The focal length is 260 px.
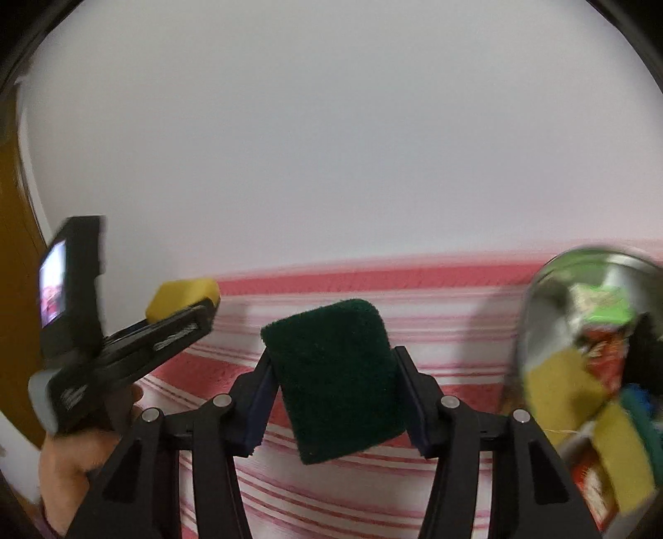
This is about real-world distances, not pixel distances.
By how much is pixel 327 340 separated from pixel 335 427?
0.120 ft

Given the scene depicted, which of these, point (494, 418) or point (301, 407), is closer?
point (494, 418)

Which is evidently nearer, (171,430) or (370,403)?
(171,430)

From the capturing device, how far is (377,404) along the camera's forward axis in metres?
0.096

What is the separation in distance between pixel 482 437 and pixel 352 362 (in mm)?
57

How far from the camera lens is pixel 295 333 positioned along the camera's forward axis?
10.1 cm

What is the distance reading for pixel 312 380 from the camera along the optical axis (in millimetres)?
96

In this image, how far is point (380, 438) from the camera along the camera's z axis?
0.309ft

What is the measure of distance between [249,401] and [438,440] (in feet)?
0.195

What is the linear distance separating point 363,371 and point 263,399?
4.0 centimetres

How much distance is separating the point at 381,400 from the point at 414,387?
0.066 feet

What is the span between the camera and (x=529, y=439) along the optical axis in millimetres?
50

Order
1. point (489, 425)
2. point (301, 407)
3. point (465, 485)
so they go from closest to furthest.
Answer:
point (465, 485), point (489, 425), point (301, 407)

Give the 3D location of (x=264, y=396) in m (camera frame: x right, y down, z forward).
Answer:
(-0.024, 0.040, 0.083)

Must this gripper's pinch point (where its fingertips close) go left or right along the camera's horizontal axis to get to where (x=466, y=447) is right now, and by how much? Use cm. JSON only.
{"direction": "right", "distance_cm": 3.4}

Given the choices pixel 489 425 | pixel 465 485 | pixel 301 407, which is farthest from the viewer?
pixel 301 407

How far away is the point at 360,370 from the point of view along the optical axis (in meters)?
0.098

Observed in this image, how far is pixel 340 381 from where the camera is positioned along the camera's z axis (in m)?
0.097

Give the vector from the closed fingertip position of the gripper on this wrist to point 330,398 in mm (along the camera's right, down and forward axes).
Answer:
(-2, 9, -34)

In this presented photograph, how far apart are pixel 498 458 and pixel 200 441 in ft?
0.288

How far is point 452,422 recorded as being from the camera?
6.2 cm

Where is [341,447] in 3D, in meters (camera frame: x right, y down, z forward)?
(0.003, 0.068, 0.092)

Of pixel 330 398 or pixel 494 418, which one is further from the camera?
pixel 330 398

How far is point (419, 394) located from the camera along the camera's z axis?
7.8cm

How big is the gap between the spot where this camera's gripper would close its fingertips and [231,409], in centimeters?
6.9

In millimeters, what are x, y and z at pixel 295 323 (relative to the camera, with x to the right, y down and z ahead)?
(-15, 16, 102)
